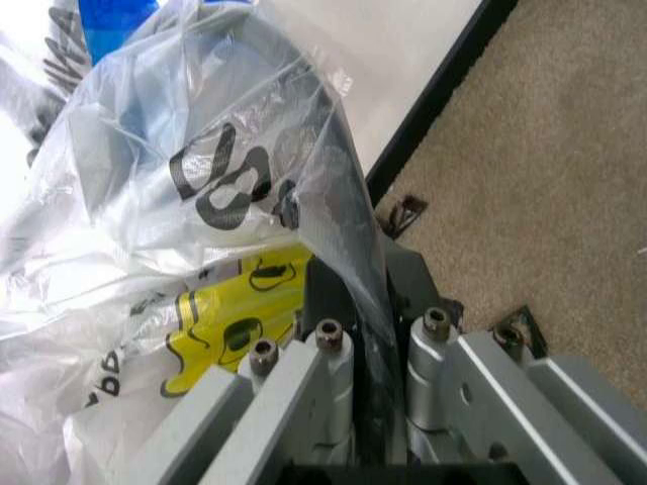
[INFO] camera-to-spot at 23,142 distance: 31.7 cm
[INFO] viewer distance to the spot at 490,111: 43.9 cm
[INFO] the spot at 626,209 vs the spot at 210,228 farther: The spot at 626,209
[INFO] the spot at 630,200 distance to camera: 31.2 cm
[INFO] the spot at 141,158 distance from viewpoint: 12.4 cm
